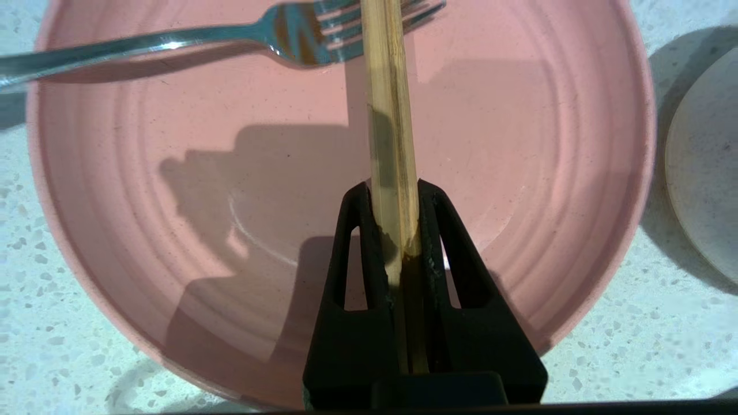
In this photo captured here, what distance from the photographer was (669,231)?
154 mm

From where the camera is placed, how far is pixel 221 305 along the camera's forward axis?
5.31 inches

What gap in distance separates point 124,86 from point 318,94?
0.072m

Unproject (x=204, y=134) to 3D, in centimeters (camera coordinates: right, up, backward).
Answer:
(-6.3, 3.1, -14.5)

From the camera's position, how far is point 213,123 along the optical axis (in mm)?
145

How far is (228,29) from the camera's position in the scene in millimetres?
141

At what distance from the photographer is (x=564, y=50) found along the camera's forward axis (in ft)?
0.467

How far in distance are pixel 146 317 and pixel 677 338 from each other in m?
0.199

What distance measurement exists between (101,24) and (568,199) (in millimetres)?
181

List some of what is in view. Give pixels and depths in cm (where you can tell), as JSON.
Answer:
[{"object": "light-wood chopstick", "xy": [387, 104]}, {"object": "silver fork", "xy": [172, 42], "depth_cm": 13.6}, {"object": "pink plate", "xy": [172, 230], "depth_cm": 13.9}]

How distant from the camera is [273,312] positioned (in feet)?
0.455

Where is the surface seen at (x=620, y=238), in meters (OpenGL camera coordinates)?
(0.088, -0.009, -0.128)

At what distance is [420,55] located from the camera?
0.151m

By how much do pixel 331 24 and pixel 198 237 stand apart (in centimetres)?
9.7

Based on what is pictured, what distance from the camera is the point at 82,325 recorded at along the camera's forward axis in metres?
0.143
